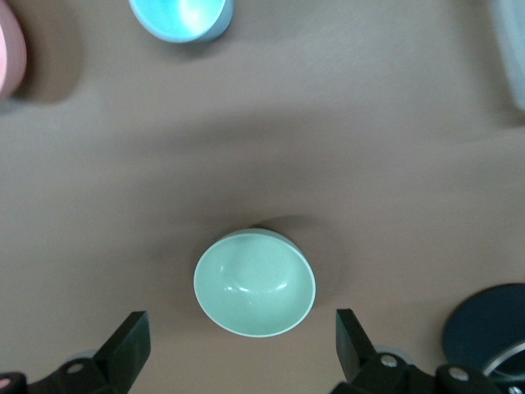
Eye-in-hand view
What's the distance from my viewpoint to the green bowl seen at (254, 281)?
A) 5.0 cm
B) 10.0 cm
C) 40.0 cm
D) 20.0 cm

C

